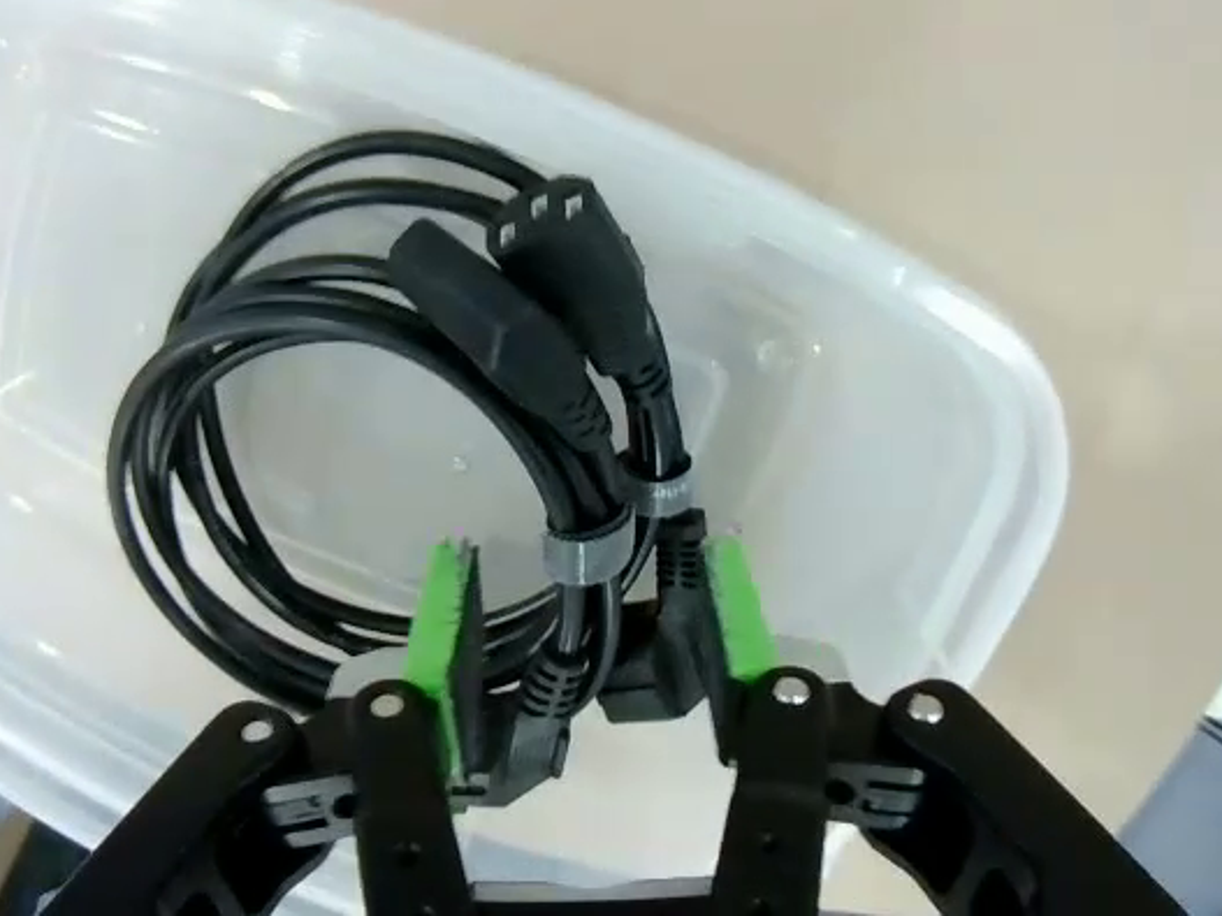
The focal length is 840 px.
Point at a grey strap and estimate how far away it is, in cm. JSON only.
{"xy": [590, 557], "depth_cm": 19.2}
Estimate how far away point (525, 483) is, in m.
0.261
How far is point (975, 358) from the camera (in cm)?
13.3
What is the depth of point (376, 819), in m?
0.082
